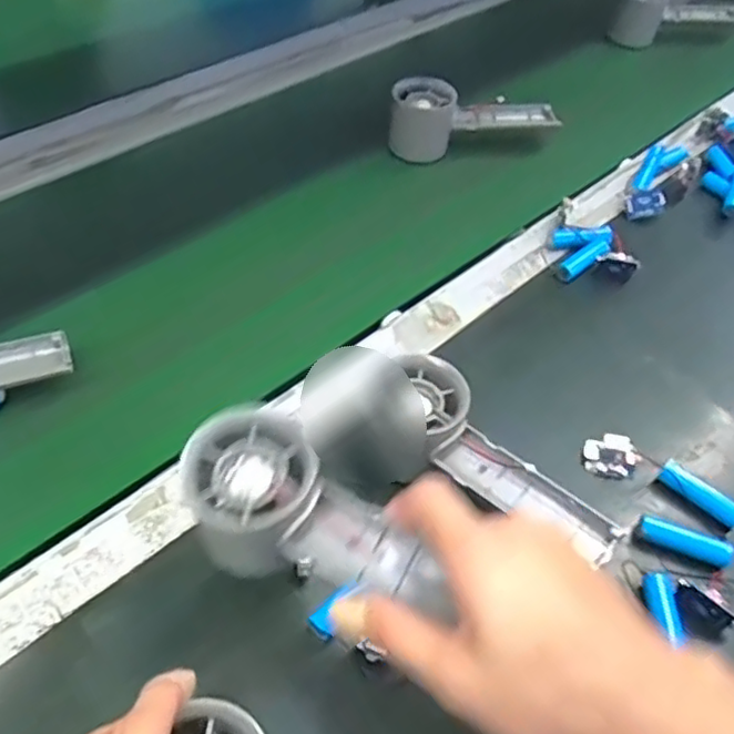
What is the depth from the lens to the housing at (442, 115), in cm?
65.1
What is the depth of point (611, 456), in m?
0.434
